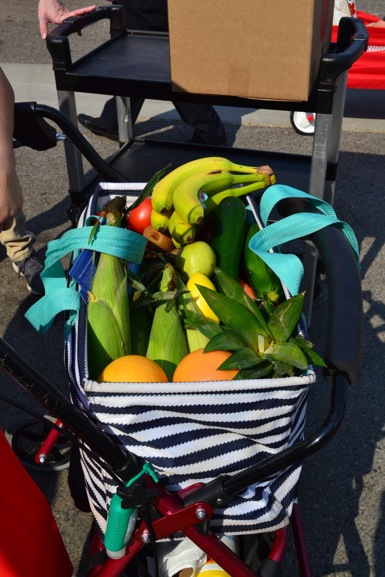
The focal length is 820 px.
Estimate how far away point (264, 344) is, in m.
1.116
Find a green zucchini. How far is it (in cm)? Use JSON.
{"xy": [229, 235], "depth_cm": 129.9}
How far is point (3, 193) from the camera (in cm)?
123.8
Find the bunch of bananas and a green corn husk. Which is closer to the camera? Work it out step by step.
Bunch of bananas: at (201, 193), depth ≈ 129.6 cm
Green corn husk: at (108, 310), depth ≈ 117.3 cm
Compare the depths: 117.3 < 129.6
Closer to the camera: green corn husk
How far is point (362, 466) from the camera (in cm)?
175.3
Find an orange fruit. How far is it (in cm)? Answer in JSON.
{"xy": [132, 371], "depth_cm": 109.6}
